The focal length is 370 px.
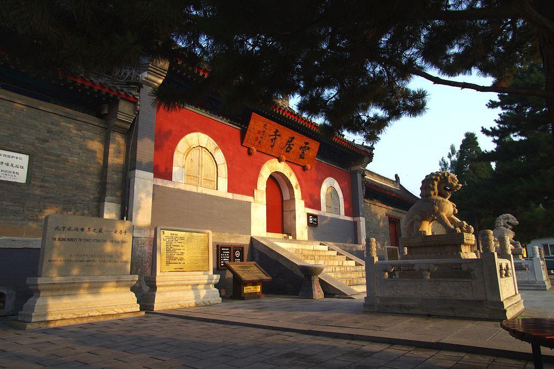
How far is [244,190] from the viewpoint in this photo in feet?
35.6

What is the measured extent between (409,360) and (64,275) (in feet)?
16.0

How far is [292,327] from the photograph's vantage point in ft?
14.5

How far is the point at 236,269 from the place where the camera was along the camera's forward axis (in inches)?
326

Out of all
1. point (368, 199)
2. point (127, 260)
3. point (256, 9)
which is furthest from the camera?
point (368, 199)

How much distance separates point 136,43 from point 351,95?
2.86m

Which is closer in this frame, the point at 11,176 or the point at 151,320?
the point at 151,320

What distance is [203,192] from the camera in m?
9.60

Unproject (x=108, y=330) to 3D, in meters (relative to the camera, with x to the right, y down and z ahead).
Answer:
(-2.15, 1.87, 4.69)

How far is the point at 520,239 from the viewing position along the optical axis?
17750 mm

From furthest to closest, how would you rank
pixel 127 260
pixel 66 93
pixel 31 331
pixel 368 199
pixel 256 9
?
pixel 368 199 > pixel 66 93 > pixel 127 260 > pixel 31 331 > pixel 256 9

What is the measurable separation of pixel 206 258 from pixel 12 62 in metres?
4.72

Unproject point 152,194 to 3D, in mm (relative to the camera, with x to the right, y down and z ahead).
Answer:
(-2860, 224, 8453)

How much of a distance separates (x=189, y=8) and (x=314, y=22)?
1316mm

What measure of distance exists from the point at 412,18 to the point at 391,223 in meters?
16.5

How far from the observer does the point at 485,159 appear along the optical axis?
51.0ft

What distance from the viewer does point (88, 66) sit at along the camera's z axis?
3406 millimetres

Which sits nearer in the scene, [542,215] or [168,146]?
[168,146]

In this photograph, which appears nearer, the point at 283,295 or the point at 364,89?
the point at 364,89

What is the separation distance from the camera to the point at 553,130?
11.8 ft

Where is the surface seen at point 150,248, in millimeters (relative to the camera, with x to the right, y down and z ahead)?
(-2737, 1383, 7949)

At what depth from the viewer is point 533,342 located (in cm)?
221

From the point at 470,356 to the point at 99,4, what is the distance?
454 cm
